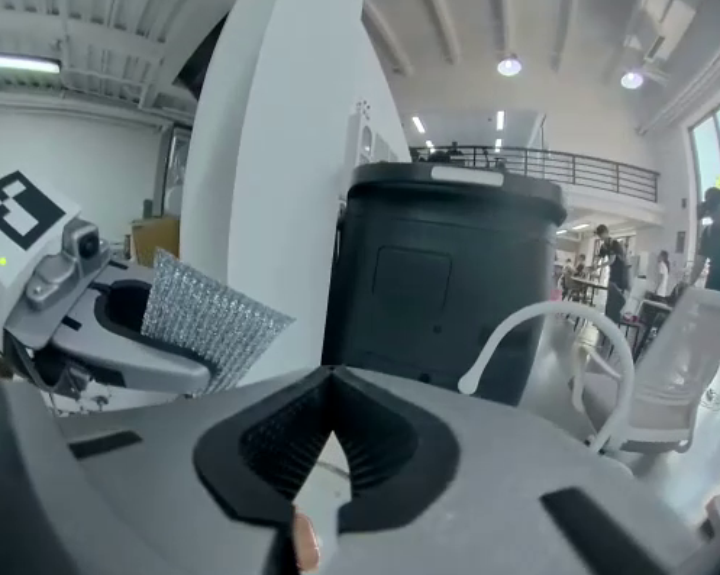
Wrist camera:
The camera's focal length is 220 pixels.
Please determine how far apart the flat silver sheet seen at (207, 323) and the black bin seen at (446, 274) are. In centimeters, please.
Straight line: 44.0 cm.
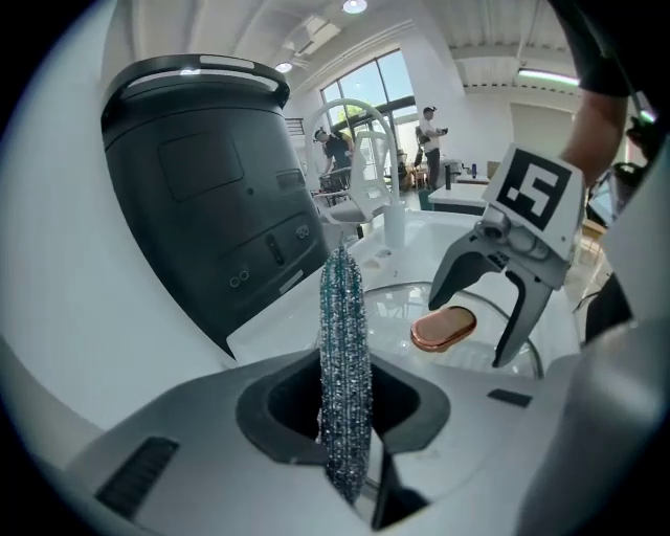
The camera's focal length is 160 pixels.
Please determine how far apart the cloth seen at (343, 357) and the white faucet seen at (394, 225) are. In centimeters, please.
Straight line: 39.0 cm.
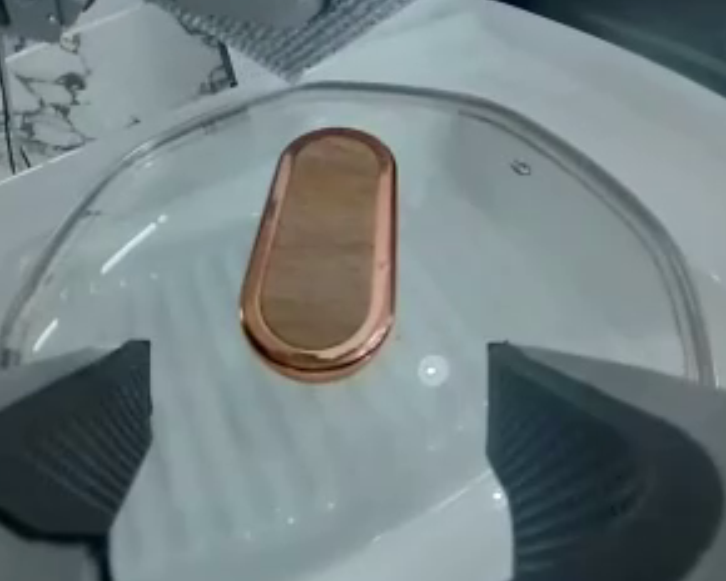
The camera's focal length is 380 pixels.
Please determine how far apart the point at (599, 116) and the point at (196, 439) are. In centimeters, please.
Straight line: 28.7 cm.
